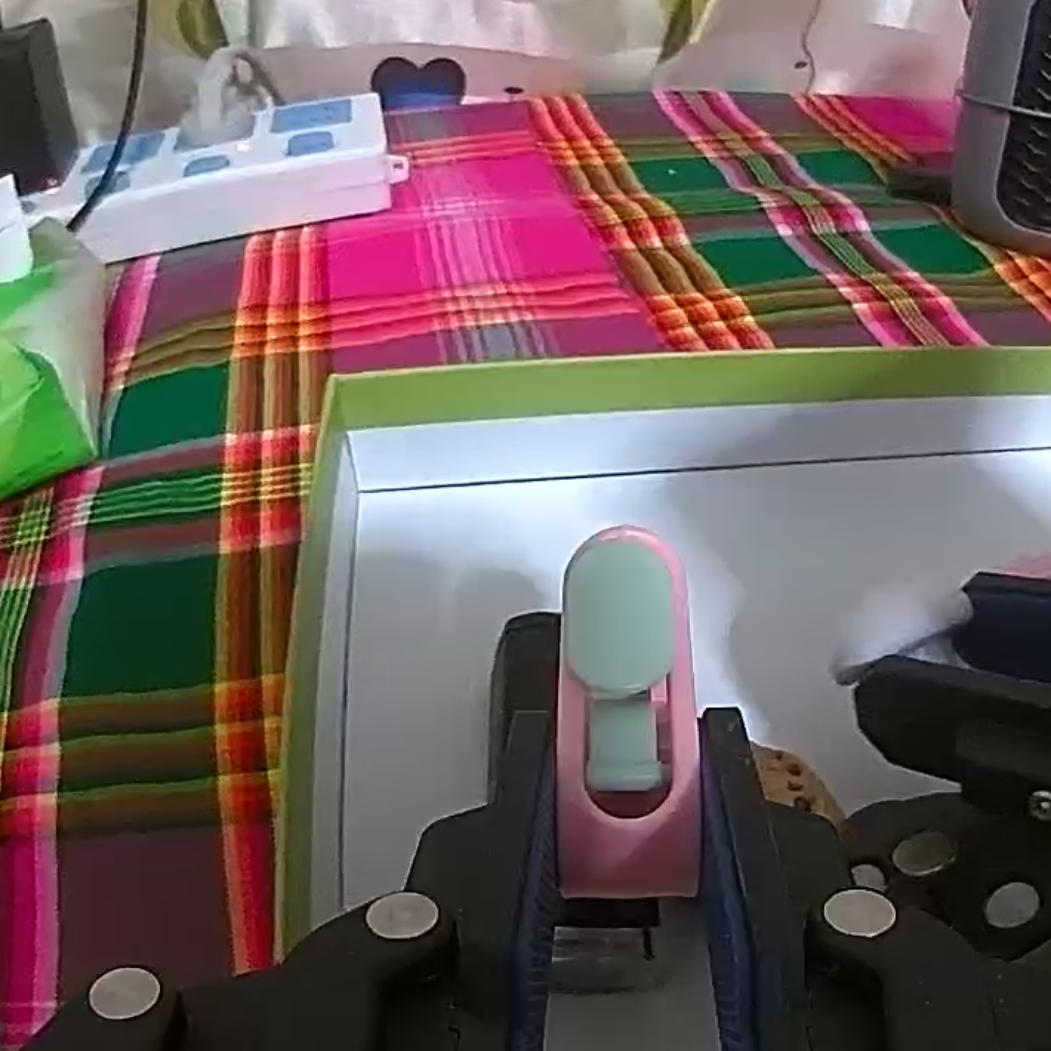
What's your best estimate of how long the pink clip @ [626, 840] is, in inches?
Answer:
about 2.0 in
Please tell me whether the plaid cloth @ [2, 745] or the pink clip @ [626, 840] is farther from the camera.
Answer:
the plaid cloth
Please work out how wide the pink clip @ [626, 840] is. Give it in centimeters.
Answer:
about 1.8 cm
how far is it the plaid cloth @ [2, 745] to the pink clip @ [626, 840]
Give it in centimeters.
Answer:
about 14.3 cm
